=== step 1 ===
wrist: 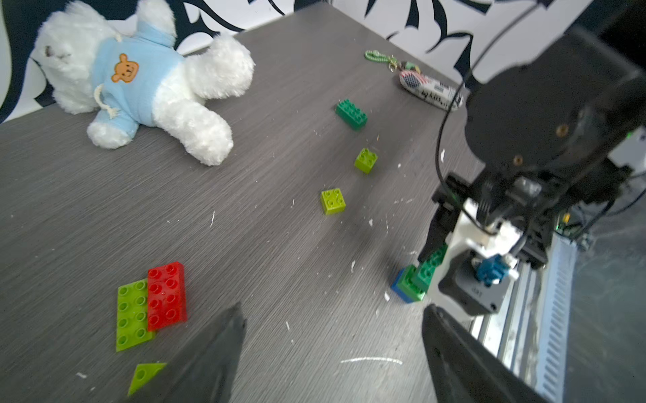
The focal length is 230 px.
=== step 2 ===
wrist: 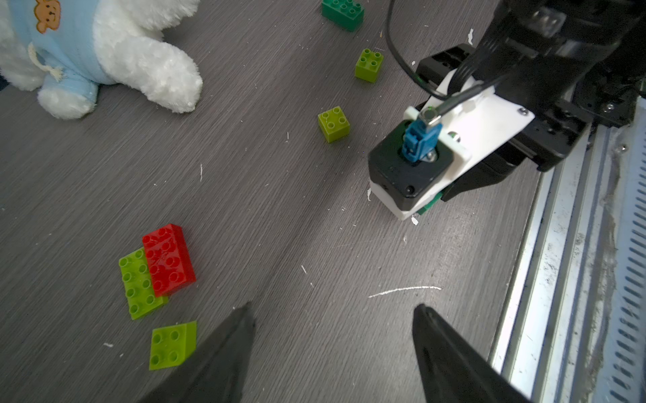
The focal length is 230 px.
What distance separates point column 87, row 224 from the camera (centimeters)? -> 26.5cm
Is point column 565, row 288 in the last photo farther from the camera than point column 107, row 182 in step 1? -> no
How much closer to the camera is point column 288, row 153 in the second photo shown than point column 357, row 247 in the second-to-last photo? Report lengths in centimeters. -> 5.2cm
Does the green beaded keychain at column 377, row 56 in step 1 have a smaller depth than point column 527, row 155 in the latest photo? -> no
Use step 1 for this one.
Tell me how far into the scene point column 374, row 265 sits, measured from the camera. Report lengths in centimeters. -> 33.6cm
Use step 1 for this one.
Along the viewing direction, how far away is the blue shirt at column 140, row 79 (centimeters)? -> 32.2cm
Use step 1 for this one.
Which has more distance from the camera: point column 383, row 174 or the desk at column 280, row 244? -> point column 383, row 174
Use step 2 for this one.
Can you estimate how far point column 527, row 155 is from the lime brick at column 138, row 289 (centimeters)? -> 35.2cm
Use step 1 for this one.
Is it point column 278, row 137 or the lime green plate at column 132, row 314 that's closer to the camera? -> the lime green plate at column 132, row 314
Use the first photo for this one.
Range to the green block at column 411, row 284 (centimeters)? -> 28.9cm
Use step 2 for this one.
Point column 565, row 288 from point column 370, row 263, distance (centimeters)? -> 21.0cm
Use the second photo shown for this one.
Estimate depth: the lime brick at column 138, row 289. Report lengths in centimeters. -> 23.2cm
